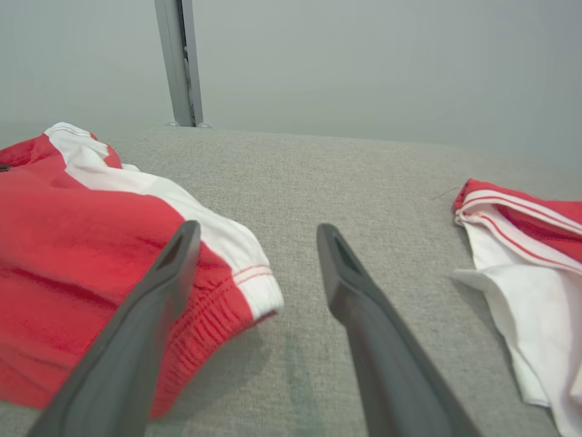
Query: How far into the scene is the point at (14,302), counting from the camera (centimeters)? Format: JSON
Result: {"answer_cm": 10.1}
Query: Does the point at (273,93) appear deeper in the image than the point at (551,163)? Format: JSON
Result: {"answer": true}
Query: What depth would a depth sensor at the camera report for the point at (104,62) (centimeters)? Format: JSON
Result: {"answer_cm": 53.5}
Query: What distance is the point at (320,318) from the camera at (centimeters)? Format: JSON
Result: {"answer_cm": 15.6}
